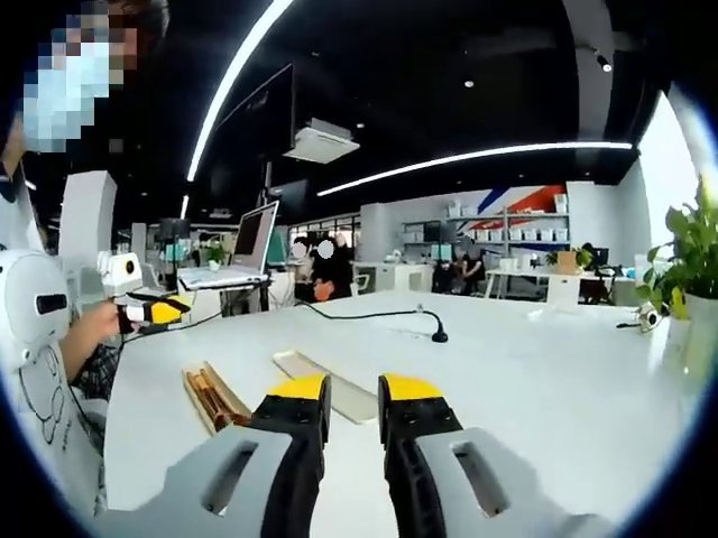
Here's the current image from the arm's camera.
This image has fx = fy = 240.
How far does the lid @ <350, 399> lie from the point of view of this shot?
Roughly 27.0 centimetres from the viewpoint.

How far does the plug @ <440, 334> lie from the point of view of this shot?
Roughly 46.1 centimetres from the viewpoint.

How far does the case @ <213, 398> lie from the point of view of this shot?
Roughly 22.6 centimetres from the viewpoint.

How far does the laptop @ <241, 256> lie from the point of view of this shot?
Roughly 83.5 centimetres from the viewpoint.

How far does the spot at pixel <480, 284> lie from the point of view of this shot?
Roughly 391.6 centimetres from the viewpoint.

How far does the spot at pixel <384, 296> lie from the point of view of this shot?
Roughly 103.2 centimetres from the viewpoint.

